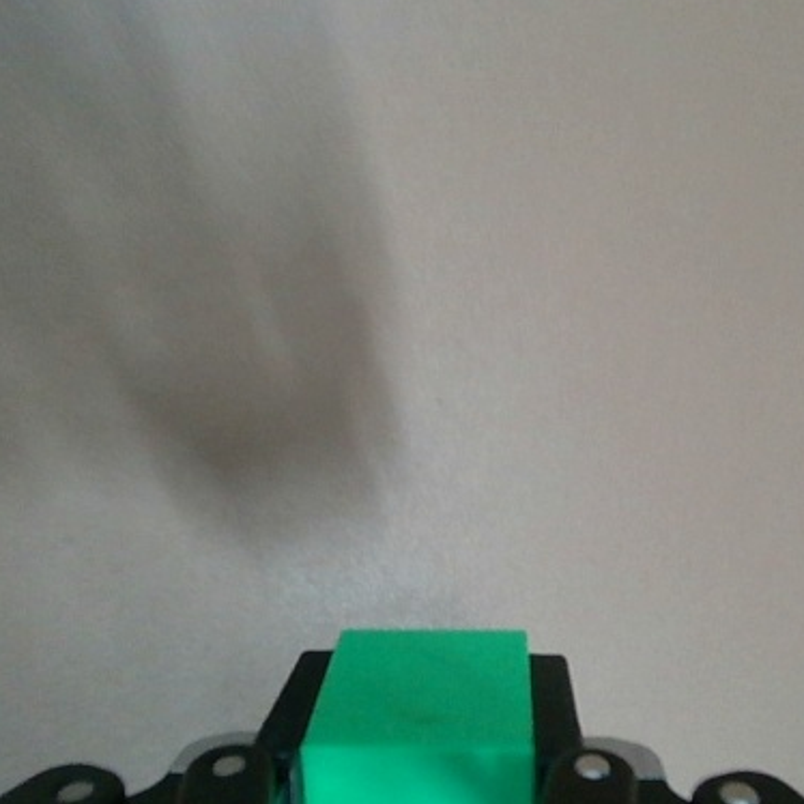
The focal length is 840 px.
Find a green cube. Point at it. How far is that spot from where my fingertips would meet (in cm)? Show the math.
Where the fingertips would meet: at (433, 737), depth ≈ 16.4 cm
Green cube: at (420, 755), depth ≈ 12.3 cm
Ahead = object depth − fingertip depth = 12.3 − 16.4 = -4.1 cm
Right of the fingertips ≈ 0.1 cm
Down from the fingertips ≈ -1.3 cm
Straight-line distance = √(ahead² + right² + down²) = √((-4.1)² + 0.1² + (-1.3)²) = 4.3 cm
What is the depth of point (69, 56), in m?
0.157
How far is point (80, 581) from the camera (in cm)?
19.1
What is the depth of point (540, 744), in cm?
12.5
